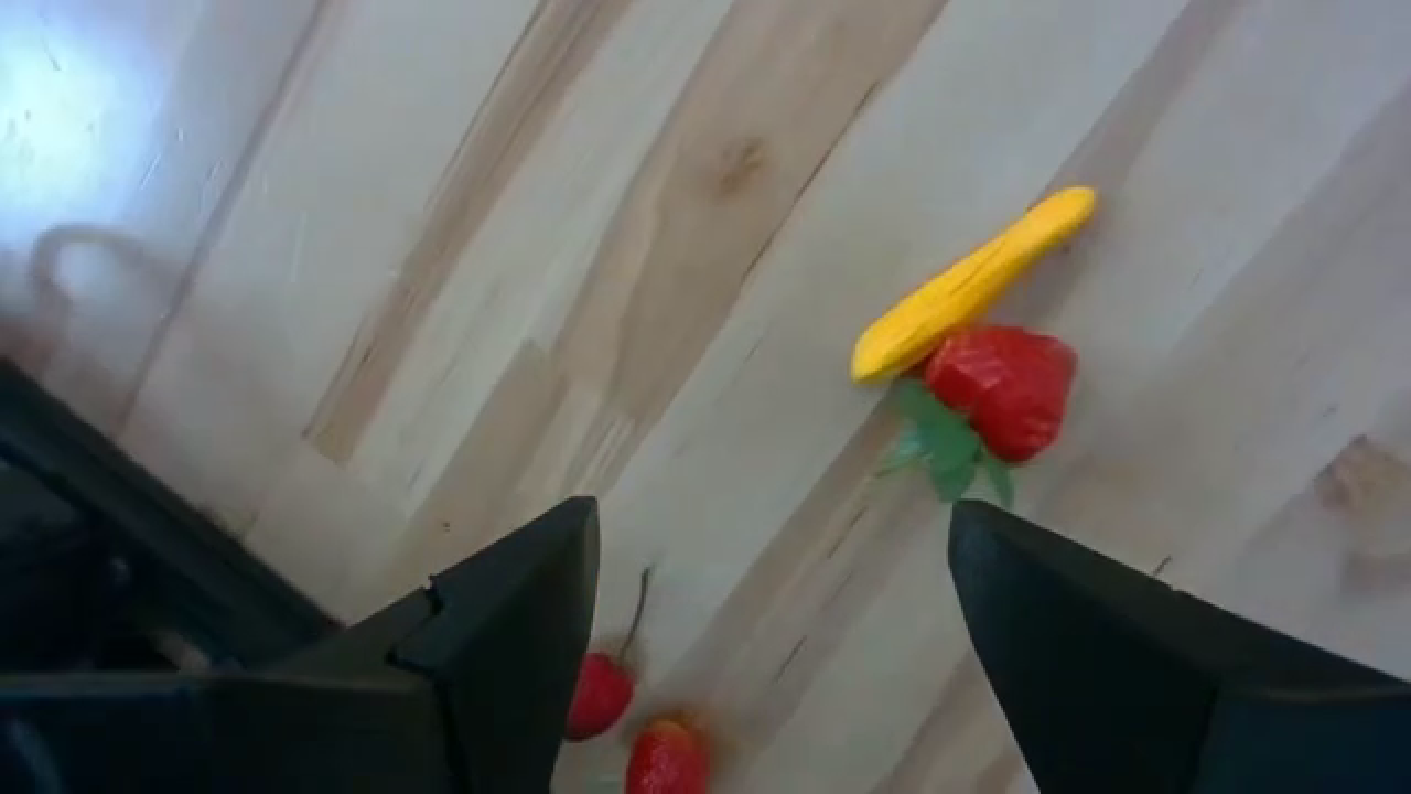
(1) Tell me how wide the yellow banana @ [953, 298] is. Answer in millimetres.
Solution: Roughly 12 millimetres.
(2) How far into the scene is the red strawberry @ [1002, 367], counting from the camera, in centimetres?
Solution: Its depth is about 15.6 centimetres.
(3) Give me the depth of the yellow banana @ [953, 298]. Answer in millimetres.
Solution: Depth: 165 millimetres.
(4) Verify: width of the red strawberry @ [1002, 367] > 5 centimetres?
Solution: no
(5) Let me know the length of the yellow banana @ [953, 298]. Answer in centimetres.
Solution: I'd put the yellow banana @ [953, 298] at 6.8 centimetres.
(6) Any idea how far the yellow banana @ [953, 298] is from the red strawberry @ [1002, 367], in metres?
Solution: The distance is about 0.020 metres.
